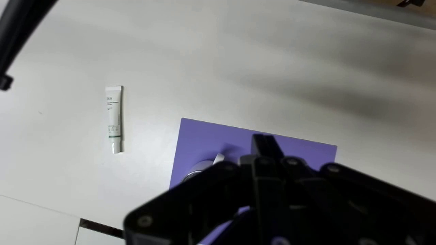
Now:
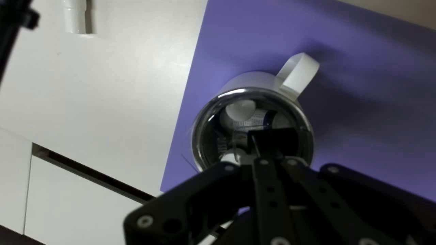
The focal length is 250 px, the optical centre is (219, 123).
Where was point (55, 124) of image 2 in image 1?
[96, 204]
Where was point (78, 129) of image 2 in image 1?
[110, 205]
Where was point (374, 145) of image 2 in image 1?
hidden
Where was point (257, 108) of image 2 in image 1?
hidden
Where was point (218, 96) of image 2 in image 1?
[187, 174]
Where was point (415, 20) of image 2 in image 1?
[266, 132]
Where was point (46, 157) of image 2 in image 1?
[87, 227]
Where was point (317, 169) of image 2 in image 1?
on the gripper
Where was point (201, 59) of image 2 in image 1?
[178, 157]
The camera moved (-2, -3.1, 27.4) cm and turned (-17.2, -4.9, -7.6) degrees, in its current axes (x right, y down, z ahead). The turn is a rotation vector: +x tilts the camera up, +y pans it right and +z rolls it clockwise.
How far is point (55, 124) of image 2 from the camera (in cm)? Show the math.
Match in image 1: (96, 204)
Lens distortion: small
Without the rotation = (96, 204) rotated by (17.2, 4.9, 7.6) degrees = (122, 111)
Parallax in x = 122 − 55 = 67 px
Pixels from centre = 122 − 219 = -97 px
Depth = (focal length × move right − pixels from centre × move ahead) / parallax = (250 × (-2) − (-97) × 27.4) / 67 = (-500 − (-2657.8)) / 67 = 2157.8 / 67 = 32.2 cm
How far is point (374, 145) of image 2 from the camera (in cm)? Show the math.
Match in image 1: hidden, so can't triangulate
Estimated depth ≈ 25.2 cm
